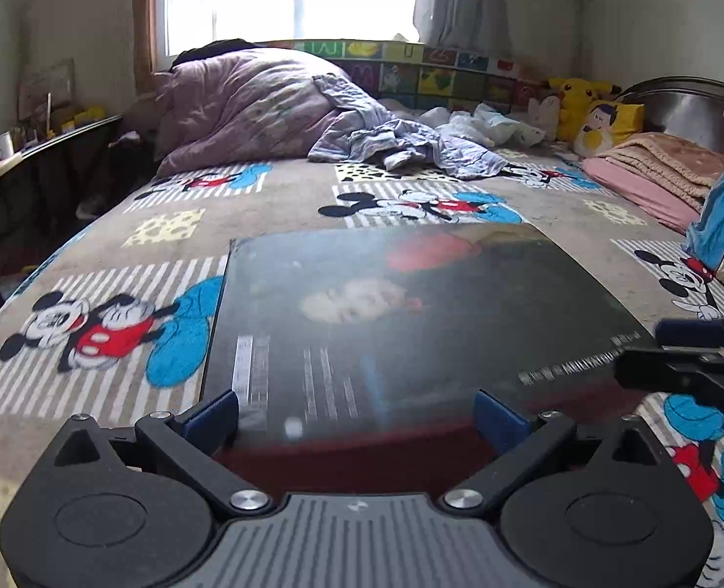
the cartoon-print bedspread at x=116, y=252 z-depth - 527 mm
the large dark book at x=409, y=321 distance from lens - 198 mm
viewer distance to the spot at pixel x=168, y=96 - 980 mm
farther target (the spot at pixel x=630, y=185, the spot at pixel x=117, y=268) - the spot at pixel x=630, y=185
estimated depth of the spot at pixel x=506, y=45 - 1410 mm
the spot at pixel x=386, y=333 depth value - 189 mm
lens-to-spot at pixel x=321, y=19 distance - 1295 mm
